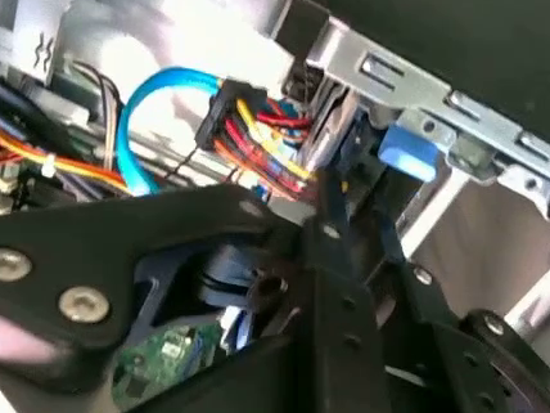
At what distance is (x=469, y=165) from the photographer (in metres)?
0.146

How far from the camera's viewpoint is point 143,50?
298 mm

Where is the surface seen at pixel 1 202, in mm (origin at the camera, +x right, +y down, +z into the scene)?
(-164, -2, 316)

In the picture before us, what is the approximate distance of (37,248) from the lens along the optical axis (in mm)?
77

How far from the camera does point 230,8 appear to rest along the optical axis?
12.2 cm

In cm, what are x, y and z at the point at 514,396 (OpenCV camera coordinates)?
(5.0, 4.0, 10.1)

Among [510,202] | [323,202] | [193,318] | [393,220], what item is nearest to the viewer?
[193,318]

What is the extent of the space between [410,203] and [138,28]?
0.203 metres

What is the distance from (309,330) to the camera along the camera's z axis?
84 mm

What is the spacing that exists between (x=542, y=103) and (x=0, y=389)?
0.403 feet

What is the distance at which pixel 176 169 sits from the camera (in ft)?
1.067

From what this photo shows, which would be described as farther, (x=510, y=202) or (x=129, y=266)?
(x=510, y=202)

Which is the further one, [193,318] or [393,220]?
[393,220]

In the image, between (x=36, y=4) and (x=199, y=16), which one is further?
(x=199, y=16)

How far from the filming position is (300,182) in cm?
16.1

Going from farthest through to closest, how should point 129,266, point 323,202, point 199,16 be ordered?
point 199,16 > point 323,202 > point 129,266

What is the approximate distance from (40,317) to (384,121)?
4.11 inches

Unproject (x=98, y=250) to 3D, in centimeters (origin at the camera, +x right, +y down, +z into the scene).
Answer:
(-2.8, 0.7, 8.2)

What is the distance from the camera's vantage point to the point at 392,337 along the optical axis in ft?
0.359

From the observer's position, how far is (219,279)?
0.109 m

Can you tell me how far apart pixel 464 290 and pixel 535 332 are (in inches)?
3.20

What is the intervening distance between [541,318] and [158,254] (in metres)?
0.124

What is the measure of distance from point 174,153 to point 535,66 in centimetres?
24.3
